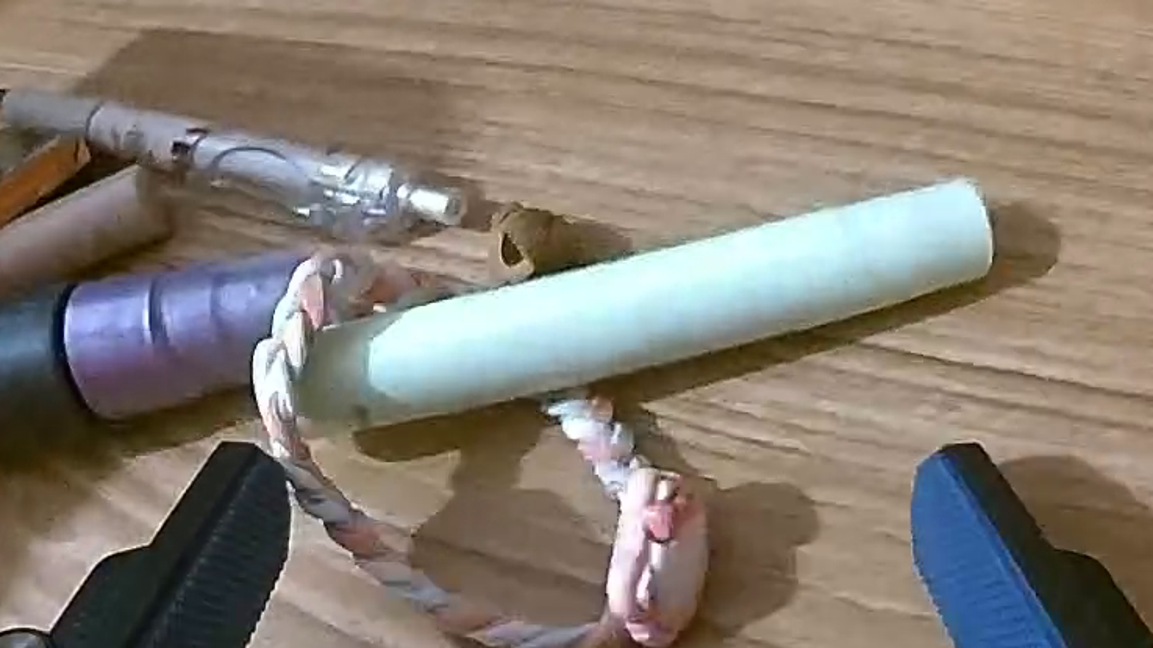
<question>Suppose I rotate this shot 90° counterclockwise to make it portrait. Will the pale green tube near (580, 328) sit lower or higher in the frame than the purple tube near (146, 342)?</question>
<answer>higher</answer>
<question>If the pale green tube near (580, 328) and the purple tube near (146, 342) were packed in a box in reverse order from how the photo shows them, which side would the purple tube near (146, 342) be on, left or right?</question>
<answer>right</answer>
